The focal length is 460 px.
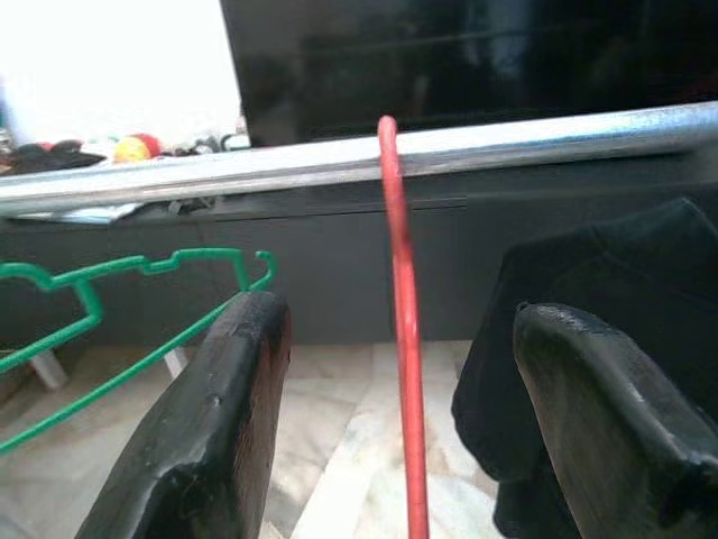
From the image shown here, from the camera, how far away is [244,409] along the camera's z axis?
0.208ft

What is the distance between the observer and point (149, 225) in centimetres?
90.2

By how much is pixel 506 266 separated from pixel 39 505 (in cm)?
111.8

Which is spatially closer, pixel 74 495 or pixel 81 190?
pixel 81 190

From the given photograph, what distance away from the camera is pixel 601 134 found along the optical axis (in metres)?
0.200

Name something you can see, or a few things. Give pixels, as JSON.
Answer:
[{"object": "red hanger", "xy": [403, 371]}]

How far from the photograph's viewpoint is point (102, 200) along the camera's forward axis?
22.6 cm

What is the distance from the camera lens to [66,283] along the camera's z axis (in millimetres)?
302

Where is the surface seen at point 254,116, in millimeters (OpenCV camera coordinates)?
(-245, -343, 1029)

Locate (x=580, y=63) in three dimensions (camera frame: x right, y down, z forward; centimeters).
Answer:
(44.1, -41.6, 92.1)

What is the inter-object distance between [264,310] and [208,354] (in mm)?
16

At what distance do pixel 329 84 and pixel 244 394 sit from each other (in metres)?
1.000

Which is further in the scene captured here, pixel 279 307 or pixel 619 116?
pixel 619 116

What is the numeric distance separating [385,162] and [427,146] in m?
0.022

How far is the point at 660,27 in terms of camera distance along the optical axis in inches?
34.60

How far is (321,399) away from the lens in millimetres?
1150

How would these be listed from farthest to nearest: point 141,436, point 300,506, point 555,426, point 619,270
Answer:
point 300,506 → point 619,270 → point 555,426 → point 141,436

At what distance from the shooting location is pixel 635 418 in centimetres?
6.3
